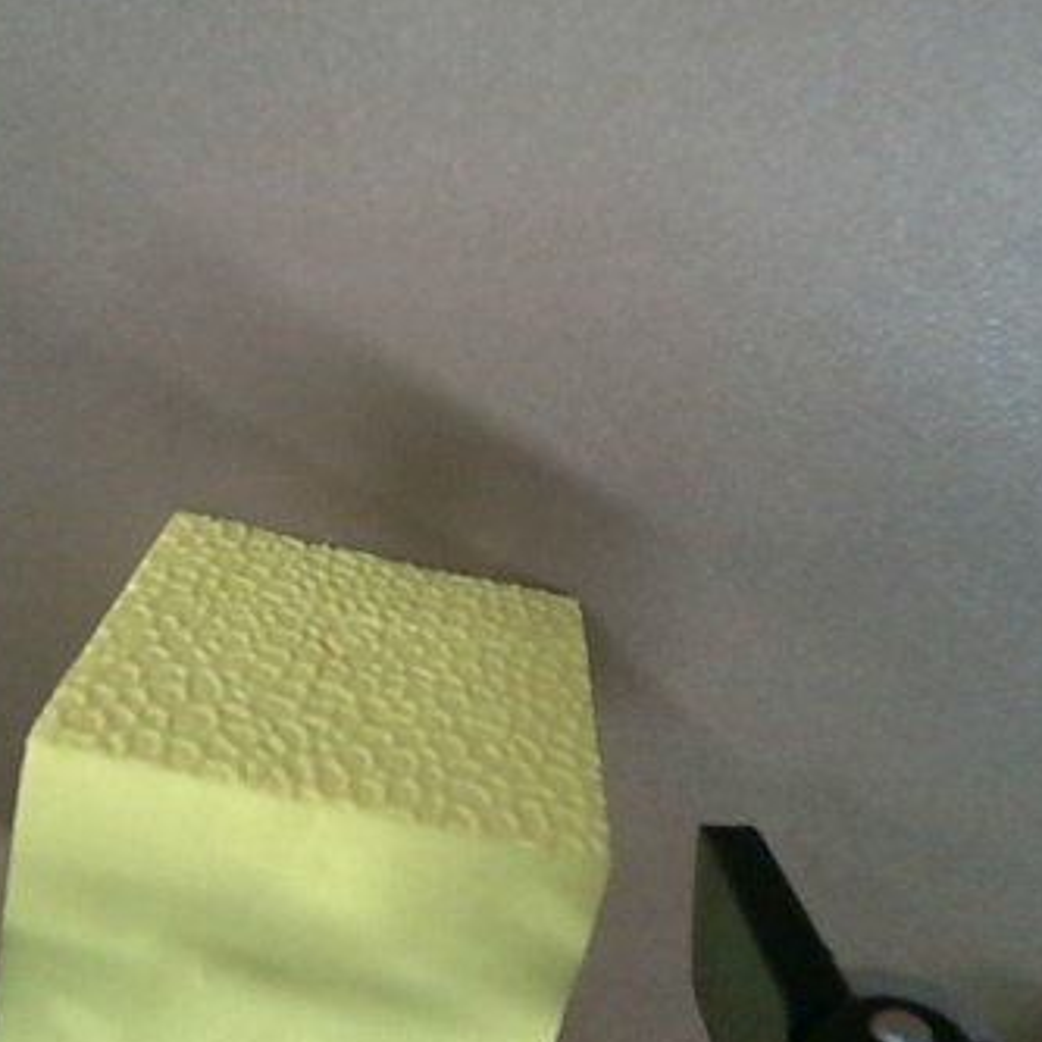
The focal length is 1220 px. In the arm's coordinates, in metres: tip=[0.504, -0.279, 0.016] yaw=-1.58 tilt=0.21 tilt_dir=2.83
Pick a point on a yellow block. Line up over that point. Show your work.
Yellow block: pixel (314, 837)
Going straight down, the gripper lands at: (340, 885)
Error right in the picture ≈ 0.004 m
Error up in the picture ≈ 0.033 m
Picture right, in the arm's axes = (cos(yaw), sin(yaw)) = (cos(-1.58), sin(-1.58)) = (-0.009, -1.000)
Picture up, in the arm's axes = (-sin(yaw), cos(yaw)) = (1.000, -0.009)
Move = error right · picture right + error up · picture up = 0.004 · (-0.009, -1.000) + 0.033 · (1.000, -0.009) = (0.033, -0.004) m
New position = tip + move = (0.504, -0.279) + (0.033, -0.004) = (0.537, -0.283) m
Length of the move = √(0.033² + (-0.004)²) = 0.033 m
Already lined up (within 0.02 m)? 0.033 ≥ 0.02, so no
